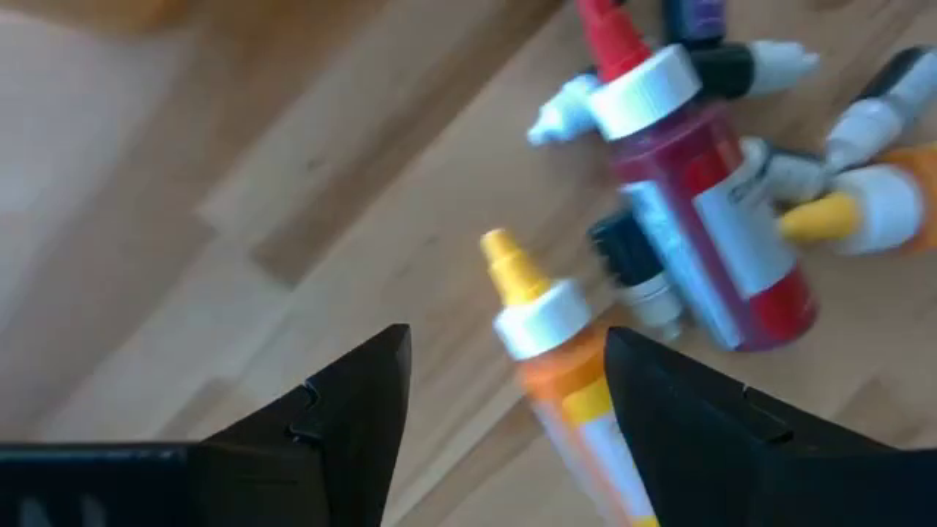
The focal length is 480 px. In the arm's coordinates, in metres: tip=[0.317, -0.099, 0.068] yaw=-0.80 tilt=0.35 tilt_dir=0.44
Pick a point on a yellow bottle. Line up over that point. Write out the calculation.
Yellow bottle: at (551, 335)
Going straight down, the gripper lands at: (479, 316)
Gap right in the picture ≈ 0.018 m
Gap up in the picture ≈ -0.003 m
Picture right, in the arm's axes = (cos(yaw), sin(yaw)) = (cos(-0.80), sin(-0.80)) = (0.697, -0.717)
Picture up, in the arm's axes = (-sin(yaw), cos(yaw)) = (0.717, 0.697)
Move = gap right · picture right + gap up · picture up = 0.018 · (0.697, -0.717) + (-0.003) · (0.717, 0.697) = (0.010, -0.015) m
New position = tip + move = (0.317, -0.099) + (0.010, -0.015) = (0.327, -0.114) m
Distance to move = √(0.010² + (-0.015)²) = 0.018 m
Lined up before moving (within 0.02 m)? 0.018 < 0.02, so yes
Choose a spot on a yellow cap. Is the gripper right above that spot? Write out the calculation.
Yellow cap: at (521, 283)
Going straight down, the gripper lands at: (479, 316)
Gap right in the picture ≈ 0.010 m
Gap up in the picture ≈ 0.014 m
Picture right, in the arm's axes = (cos(yaw), sin(yaw)) = (cos(-0.80), sin(-0.80)) = (0.697, -0.717)
Picture up, in the arm's axes = (-sin(yaw), cos(yaw)) = (0.717, 0.697)
Move = gap right · picture right + gap up · picture up = 0.010 · (0.697, -0.717) + 0.014 · (0.717, 0.697) = (0.017, 0.003) m
New position = tip + move = (0.317, -0.099) + (0.017, 0.003) = (0.334, -0.096) m
Distance to move = √(0.017² + 0.003²) = 0.017 m
Lined up (within 0.02 m)? 0.017 < 0.02, so yes
